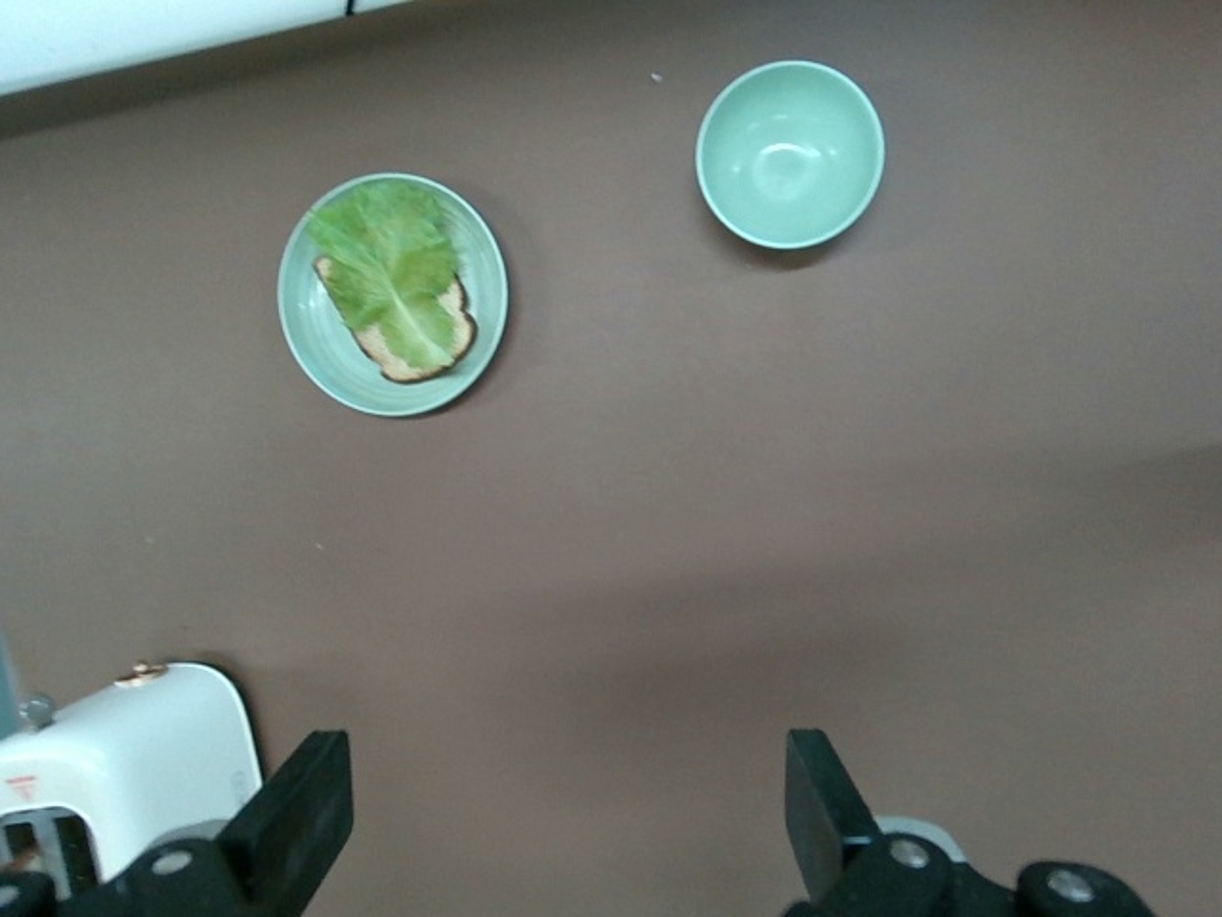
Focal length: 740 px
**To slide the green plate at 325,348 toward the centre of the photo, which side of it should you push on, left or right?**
left

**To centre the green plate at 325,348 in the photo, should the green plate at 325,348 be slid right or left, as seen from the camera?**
right

